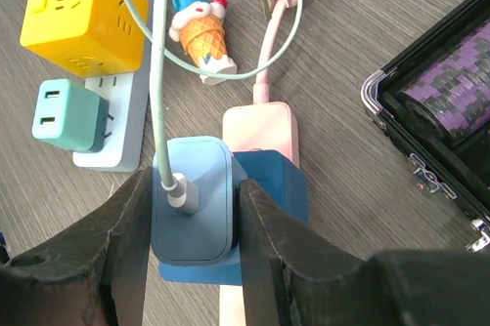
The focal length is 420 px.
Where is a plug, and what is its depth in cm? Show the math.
Pixel: (71, 109)
Edges: (35, 108), (106, 122)
Span in the image = √((106 - 35)² + (122 - 108)²) = 72 px
Physical span ≈ 4.9 cm
Depth = focal length × physical span / span in the image = 420 × 4.9 / 72 = 28.6 cm
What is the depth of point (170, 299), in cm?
28.0
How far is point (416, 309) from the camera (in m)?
0.03
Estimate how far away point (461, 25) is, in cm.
22.2
